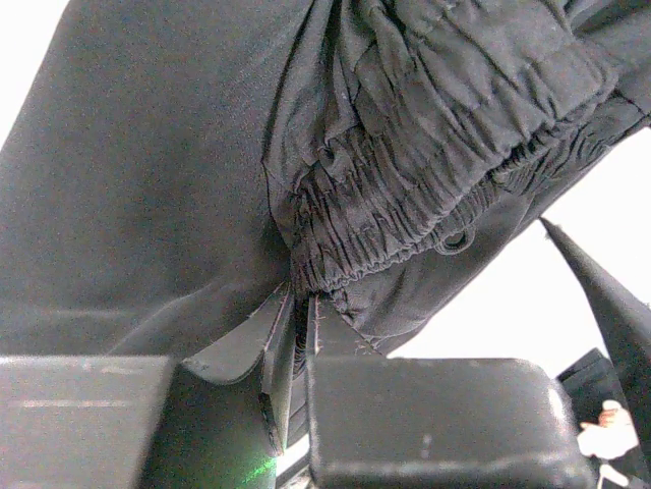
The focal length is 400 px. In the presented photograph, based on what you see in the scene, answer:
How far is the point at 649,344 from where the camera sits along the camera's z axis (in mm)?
132

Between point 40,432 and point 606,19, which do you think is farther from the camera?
point 606,19

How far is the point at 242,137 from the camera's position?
139 millimetres

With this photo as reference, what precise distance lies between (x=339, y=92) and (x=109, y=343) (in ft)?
0.429

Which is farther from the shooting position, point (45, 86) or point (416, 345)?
point (416, 345)

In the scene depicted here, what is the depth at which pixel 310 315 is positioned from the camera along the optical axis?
0.113 metres

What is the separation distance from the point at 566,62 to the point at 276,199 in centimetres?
10.4

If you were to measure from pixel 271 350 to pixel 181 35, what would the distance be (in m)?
0.087

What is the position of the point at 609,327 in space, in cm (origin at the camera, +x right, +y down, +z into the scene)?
(10.7, 2.9, 14.4)

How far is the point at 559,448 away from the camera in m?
0.029

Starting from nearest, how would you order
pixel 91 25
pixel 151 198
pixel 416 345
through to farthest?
pixel 91 25
pixel 151 198
pixel 416 345

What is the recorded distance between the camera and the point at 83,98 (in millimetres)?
108

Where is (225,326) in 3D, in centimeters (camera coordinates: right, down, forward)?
(-4.4, 3.7, 19.0)

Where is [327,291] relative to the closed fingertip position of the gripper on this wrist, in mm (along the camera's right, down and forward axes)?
(9, 0, 1)

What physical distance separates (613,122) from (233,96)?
155 millimetres

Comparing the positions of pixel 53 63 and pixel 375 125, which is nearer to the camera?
pixel 53 63

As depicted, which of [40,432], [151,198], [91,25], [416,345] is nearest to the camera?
[40,432]

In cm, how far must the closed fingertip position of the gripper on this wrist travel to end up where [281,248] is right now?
3.3

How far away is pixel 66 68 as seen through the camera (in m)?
0.101

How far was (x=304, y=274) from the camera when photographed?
150 millimetres

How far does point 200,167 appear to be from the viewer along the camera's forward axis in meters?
0.138

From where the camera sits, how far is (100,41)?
10.0 cm

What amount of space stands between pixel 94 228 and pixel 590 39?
0.610 feet

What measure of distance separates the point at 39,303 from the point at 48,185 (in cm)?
4.1

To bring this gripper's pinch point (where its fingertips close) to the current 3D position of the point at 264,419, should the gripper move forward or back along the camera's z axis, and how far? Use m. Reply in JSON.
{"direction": "back", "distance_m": 0.061}

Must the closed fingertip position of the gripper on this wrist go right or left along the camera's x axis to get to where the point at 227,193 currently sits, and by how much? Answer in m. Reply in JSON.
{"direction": "left", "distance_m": 0.028}

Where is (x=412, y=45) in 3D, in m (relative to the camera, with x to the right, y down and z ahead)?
(0.030, -0.064, 0.124)
